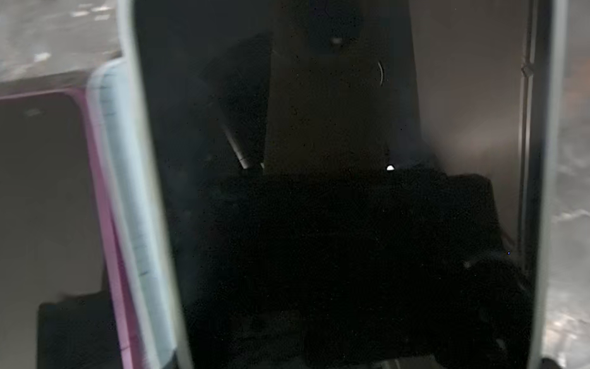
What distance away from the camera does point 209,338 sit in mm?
93

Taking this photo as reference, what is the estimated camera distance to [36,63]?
208 mm

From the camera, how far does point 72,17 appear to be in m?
0.198

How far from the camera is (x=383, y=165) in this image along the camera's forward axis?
2.99 inches

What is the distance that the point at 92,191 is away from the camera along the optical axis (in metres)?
0.200

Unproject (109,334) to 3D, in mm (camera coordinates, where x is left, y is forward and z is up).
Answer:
(79, 213, -60)

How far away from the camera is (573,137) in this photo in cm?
13.9

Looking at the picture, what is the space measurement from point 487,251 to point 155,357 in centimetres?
17.8

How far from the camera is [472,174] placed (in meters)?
0.074

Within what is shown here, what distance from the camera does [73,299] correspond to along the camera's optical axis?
0.710 feet

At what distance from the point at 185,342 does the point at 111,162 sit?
4.81 inches

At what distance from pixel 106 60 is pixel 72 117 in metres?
0.026

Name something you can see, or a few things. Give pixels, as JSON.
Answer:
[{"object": "cased phone", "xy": [341, 181]}]

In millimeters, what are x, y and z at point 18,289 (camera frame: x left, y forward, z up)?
(125, 227, -43)

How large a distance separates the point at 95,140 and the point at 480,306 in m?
0.169
